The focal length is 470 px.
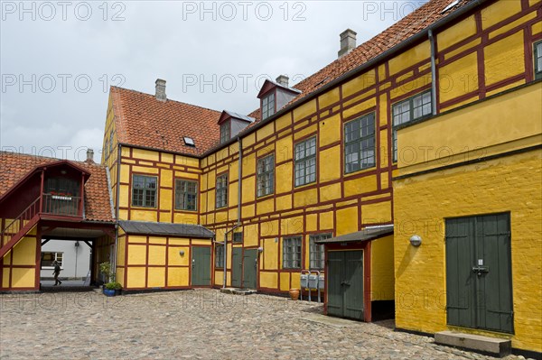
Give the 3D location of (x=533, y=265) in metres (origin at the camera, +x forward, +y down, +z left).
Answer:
(7.05, 1.28, -3.91)

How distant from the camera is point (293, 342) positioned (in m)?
8.41

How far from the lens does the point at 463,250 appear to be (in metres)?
8.18

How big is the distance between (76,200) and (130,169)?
2700 mm

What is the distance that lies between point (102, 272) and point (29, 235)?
14.0 ft

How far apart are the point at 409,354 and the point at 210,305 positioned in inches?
322

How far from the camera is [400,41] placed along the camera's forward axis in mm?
12516

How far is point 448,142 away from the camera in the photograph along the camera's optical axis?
8664 millimetres

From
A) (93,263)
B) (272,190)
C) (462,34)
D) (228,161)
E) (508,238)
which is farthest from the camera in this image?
(93,263)

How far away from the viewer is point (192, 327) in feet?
33.4

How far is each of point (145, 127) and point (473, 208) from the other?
17.4 m

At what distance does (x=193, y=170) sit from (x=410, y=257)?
15328 mm

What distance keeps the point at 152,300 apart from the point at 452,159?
39.1 feet

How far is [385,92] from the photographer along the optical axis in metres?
12.4

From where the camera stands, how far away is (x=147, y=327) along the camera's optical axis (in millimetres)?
10211

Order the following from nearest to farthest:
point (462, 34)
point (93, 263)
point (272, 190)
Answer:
point (462, 34)
point (272, 190)
point (93, 263)

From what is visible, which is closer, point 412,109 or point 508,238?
point 508,238

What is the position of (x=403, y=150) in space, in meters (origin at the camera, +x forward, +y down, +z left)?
(9.41, -0.59, -2.63)

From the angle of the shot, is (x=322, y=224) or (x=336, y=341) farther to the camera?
(x=322, y=224)

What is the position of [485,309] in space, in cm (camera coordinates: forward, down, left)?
(769, 210, -349)

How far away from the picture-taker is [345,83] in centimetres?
1388

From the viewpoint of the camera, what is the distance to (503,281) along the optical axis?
747cm

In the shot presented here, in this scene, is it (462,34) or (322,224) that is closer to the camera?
(462,34)
